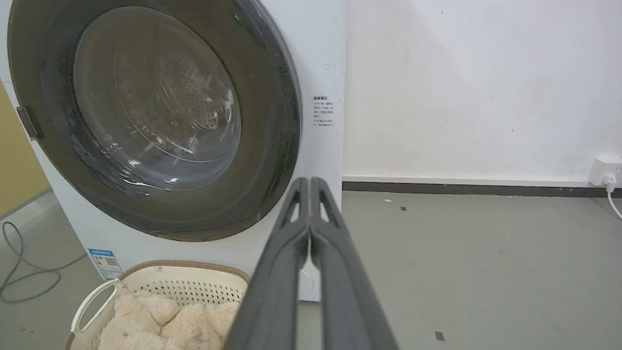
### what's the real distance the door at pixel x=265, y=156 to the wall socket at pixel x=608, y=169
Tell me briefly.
They're about 115.4 centimetres apart.

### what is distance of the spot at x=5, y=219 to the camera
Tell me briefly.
Its depth is about 89.3 centimetres.

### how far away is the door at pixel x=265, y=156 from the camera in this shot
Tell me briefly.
Looks like 43.0 centimetres.

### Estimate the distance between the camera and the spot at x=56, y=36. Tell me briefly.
38.9 centimetres from the camera.

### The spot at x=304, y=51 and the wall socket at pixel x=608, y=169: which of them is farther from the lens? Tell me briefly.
Probably the wall socket at pixel x=608, y=169.

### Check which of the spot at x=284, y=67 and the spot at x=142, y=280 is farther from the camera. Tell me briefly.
The spot at x=142, y=280, it's more distant.

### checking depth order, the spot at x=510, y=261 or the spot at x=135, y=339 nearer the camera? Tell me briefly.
The spot at x=135, y=339, I think.

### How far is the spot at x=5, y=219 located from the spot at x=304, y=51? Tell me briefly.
Roughly 122.2 centimetres in a straight line.

